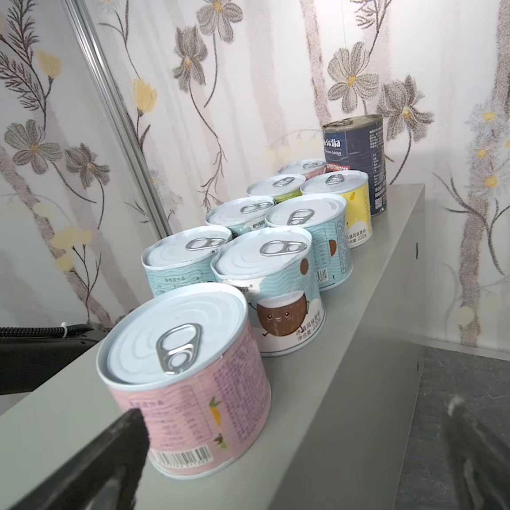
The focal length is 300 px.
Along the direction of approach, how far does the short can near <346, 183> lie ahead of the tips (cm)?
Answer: Close to 26.0 centimeters.
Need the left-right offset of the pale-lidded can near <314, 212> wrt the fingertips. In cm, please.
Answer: Around 2.0 centimeters to the right.
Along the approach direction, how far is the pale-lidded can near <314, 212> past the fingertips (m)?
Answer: 0.190 meters ahead.
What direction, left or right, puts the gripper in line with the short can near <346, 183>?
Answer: Right for the short can near <346, 183>.
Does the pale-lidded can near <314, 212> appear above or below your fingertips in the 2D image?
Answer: In the 2D image, the pale-lidded can near <314, 212> is above the fingertips.
